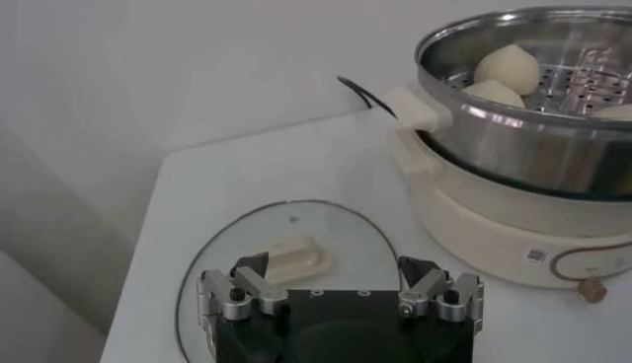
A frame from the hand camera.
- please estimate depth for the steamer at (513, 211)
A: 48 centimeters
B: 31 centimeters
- B: 31 centimeters
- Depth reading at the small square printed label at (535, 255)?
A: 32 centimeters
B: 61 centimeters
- A: 32 centimeters
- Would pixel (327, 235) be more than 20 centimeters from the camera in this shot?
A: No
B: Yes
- B: Yes
